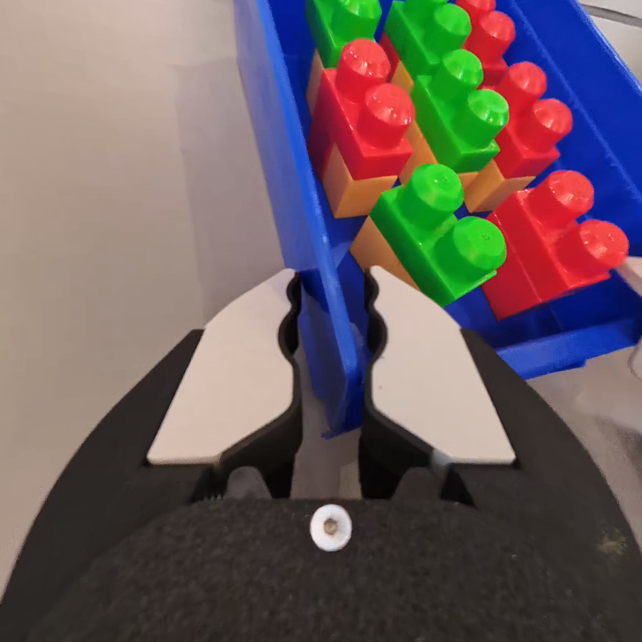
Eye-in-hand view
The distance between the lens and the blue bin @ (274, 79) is 120 millimetres.
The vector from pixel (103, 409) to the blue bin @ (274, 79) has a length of 159 millimetres.
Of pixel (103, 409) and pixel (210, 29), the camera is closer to pixel (103, 409).
